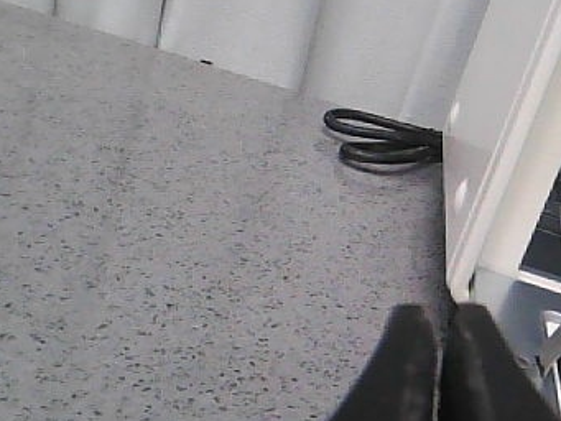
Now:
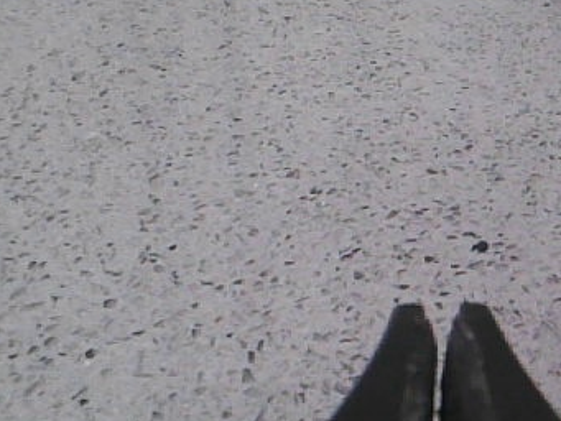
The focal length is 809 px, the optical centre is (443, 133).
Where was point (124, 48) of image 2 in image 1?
[8, 310]
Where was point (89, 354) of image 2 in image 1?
out of view
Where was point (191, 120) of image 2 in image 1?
[54, 408]
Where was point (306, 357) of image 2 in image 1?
out of view
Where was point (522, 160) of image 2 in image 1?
out of view
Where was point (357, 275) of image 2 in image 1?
out of view
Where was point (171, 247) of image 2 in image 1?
out of view
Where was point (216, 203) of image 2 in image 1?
out of view
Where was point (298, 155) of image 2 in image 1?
out of view
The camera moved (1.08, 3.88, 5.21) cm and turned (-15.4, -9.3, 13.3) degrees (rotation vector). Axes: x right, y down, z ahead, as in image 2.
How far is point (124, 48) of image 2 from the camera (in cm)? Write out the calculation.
Match in image 1: (8, 310)
Lens distortion: too large to triangulate
Depth by eye ≈ 28.2 cm
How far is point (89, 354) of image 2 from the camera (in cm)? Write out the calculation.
Match in image 1: out of view, so can't triangulate
Depth by eye ≈ 17.5 cm
